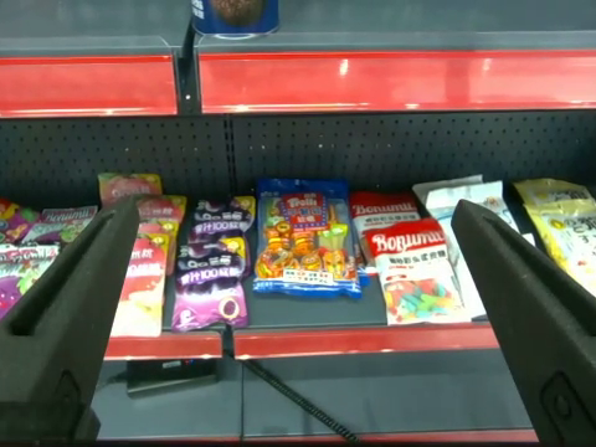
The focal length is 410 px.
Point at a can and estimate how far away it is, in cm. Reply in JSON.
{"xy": [234, 19], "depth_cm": 27.8}
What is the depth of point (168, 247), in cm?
63.4
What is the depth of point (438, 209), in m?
0.68
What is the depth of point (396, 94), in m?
0.29
